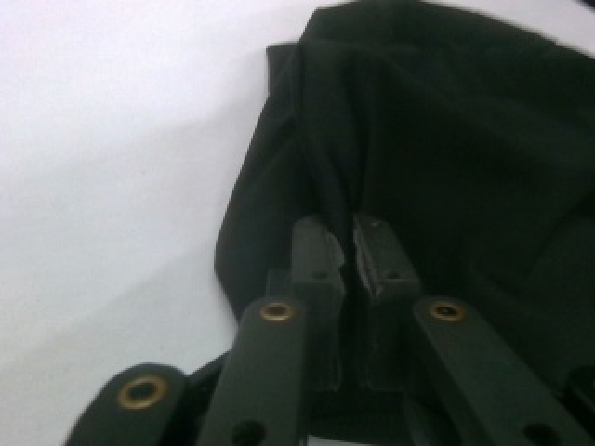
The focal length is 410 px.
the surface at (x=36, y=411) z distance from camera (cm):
9.2
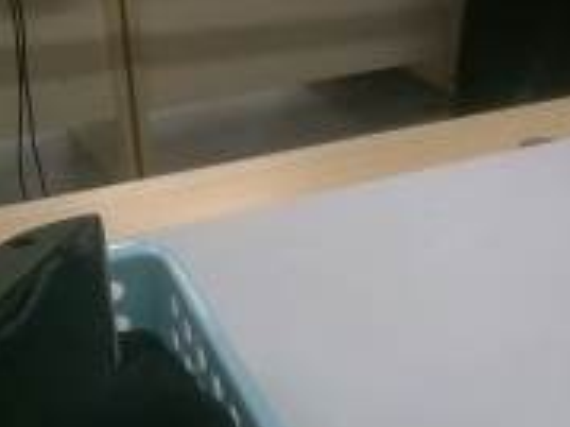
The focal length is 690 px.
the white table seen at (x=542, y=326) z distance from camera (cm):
35.3
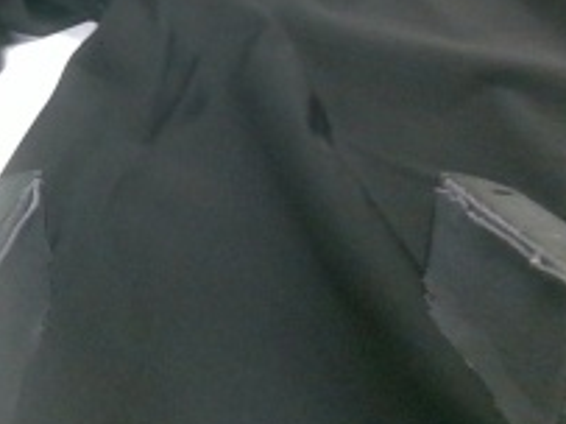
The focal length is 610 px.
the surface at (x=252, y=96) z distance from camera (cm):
17.7
